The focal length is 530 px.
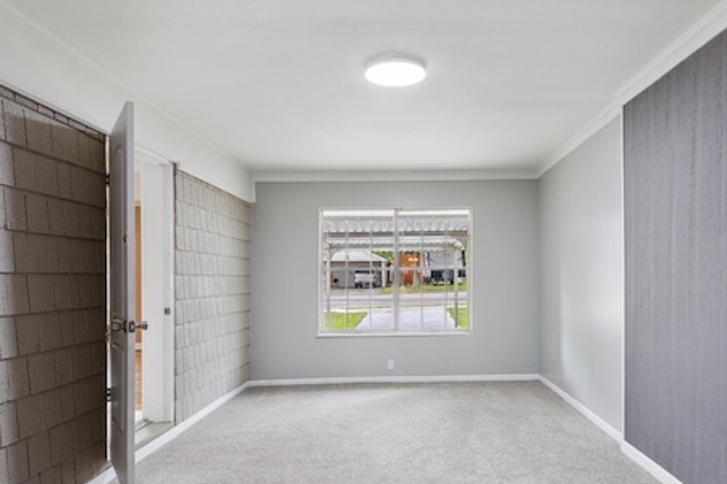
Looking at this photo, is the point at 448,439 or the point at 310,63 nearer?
the point at 310,63

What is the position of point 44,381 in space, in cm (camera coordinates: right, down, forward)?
(-152, 68, 265)

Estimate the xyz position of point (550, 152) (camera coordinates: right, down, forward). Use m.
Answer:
(1.82, -0.87, 5.02)

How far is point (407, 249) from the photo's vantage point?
6088 millimetres

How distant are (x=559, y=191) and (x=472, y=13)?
2966 millimetres

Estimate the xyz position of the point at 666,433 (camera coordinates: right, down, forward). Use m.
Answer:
(1.70, 1.07, 2.74)

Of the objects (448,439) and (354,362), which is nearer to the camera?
(448,439)

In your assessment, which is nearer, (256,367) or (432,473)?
(432,473)

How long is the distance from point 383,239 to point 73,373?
3734 millimetres

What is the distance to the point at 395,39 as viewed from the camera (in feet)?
9.00

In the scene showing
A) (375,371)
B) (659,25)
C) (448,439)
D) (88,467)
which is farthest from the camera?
(375,371)

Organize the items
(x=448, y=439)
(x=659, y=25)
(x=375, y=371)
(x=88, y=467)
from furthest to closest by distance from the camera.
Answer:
1. (x=375, y=371)
2. (x=448, y=439)
3. (x=88, y=467)
4. (x=659, y=25)

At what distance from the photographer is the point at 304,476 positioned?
312 cm

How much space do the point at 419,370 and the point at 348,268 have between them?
1.42 meters

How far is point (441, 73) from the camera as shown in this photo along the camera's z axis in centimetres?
315

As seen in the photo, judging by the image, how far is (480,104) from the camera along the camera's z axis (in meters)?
3.67

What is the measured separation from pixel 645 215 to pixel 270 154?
11.2ft

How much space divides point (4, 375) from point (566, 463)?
9.96 feet

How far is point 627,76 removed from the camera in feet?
10.3

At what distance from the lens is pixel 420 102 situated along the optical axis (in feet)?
12.0

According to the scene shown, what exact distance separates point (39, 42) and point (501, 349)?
4834mm

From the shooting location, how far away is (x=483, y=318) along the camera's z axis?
5.81 meters

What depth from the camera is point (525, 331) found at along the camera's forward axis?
5.76 m
